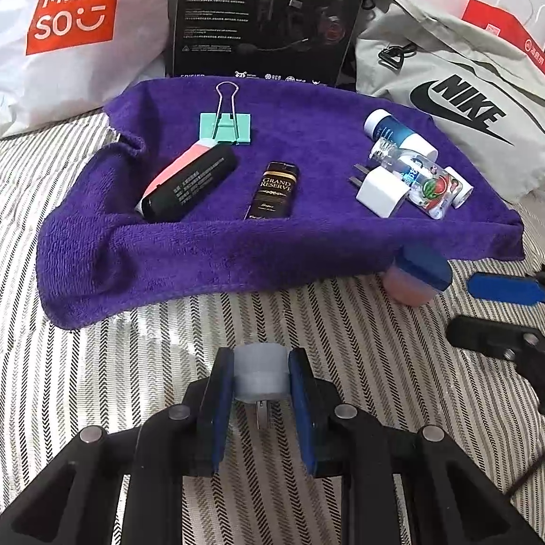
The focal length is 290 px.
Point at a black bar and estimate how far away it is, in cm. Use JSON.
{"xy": [275, 190], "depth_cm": 17.8}
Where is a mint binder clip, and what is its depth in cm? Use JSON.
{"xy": [226, 126], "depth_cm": 21.1}
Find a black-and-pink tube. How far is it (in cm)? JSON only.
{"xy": [189, 183], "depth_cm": 16.5}
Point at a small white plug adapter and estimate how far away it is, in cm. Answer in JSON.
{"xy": [259, 380], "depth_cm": 10.6}
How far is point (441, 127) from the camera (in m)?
0.279
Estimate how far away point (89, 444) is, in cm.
6.0
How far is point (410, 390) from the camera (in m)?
0.136
